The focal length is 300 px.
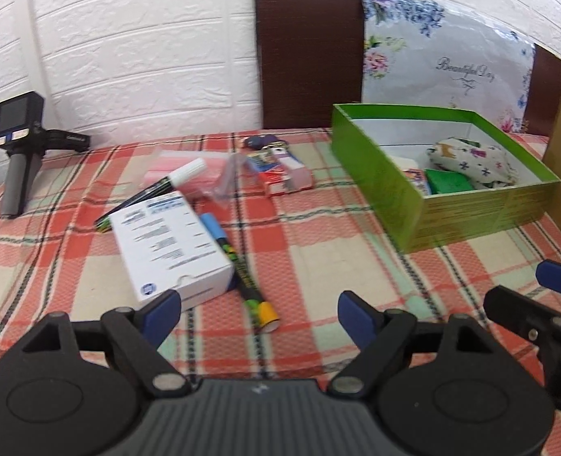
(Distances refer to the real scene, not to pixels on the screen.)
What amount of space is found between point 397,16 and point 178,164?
16.10 inches

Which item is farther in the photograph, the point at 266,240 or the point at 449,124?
the point at 449,124

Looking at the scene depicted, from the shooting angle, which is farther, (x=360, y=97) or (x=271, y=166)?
(x=360, y=97)

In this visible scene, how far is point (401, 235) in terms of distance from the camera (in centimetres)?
26.7

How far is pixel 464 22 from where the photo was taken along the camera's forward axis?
38.3 cm

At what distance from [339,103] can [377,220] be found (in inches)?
10.05

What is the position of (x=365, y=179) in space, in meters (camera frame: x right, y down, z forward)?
(0.093, -0.052, 0.321)

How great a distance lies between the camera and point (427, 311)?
0.220 m

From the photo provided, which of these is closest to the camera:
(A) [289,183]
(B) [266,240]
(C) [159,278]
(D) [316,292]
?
(C) [159,278]

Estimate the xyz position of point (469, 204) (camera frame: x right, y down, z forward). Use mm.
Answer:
(174, -21, 241)

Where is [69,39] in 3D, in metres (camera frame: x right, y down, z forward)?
(-0.325, -0.298, 0.322)

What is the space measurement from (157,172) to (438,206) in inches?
11.23

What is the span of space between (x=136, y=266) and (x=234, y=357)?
9.9cm

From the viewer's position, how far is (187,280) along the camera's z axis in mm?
205

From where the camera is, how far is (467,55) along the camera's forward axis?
0.426 metres

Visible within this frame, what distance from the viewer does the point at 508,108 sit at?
0.507m

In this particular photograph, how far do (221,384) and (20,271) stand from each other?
31.8 cm

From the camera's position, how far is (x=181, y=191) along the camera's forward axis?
0.299m

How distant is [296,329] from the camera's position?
0.215 metres

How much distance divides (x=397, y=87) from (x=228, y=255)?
1.368 ft

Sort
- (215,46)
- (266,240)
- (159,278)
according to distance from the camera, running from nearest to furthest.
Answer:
(159,278) → (266,240) → (215,46)

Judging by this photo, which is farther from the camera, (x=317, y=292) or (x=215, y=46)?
(x=215, y=46)

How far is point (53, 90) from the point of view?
36.6 cm
